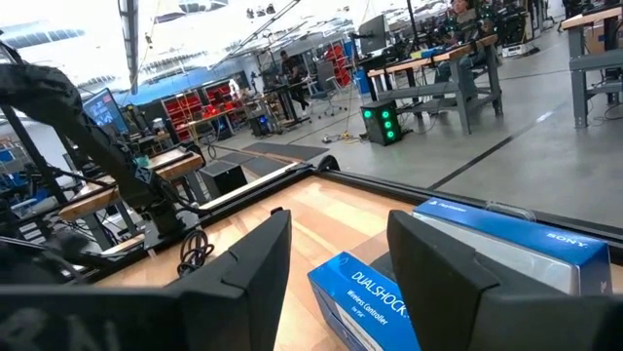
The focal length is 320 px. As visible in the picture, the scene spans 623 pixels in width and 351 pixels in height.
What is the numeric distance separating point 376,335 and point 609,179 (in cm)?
229.3

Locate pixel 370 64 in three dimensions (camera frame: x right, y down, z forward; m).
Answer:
(0.748, -1.375, 3.886)

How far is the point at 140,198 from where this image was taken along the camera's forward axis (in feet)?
2.161

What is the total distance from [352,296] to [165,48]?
565.6 centimetres

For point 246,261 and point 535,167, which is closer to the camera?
point 246,261

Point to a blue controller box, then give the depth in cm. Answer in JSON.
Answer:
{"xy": [390, 302], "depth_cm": 25.0}

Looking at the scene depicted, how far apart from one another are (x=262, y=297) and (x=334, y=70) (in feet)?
19.121

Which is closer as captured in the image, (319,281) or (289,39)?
(319,281)

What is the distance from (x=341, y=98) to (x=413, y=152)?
2.728 metres

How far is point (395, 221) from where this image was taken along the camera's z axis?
0.098 metres

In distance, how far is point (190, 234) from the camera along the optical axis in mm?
736

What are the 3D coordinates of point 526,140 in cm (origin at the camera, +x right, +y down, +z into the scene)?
(182.6, -28.7, 260.8)

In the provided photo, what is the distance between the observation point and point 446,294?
6.8 centimetres

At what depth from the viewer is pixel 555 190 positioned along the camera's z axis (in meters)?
1.856

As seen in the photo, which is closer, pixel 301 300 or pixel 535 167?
pixel 301 300

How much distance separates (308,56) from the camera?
5.574 metres

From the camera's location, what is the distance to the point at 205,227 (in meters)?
0.782

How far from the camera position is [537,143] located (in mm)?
2495
